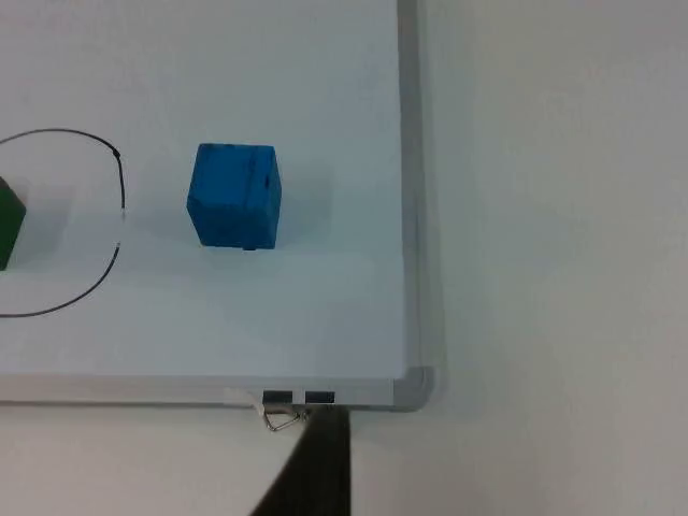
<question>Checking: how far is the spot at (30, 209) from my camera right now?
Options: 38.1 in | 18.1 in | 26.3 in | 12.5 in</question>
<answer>18.1 in</answer>
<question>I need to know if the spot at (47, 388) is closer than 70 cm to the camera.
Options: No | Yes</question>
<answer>Yes</answer>
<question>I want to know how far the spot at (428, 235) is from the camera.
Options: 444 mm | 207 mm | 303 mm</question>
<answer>444 mm</answer>
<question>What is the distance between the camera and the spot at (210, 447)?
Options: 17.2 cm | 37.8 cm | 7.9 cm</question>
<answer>37.8 cm</answer>
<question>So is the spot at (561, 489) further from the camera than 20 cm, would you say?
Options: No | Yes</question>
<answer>Yes</answer>
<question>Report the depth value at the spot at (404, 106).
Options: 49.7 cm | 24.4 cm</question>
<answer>49.7 cm</answer>
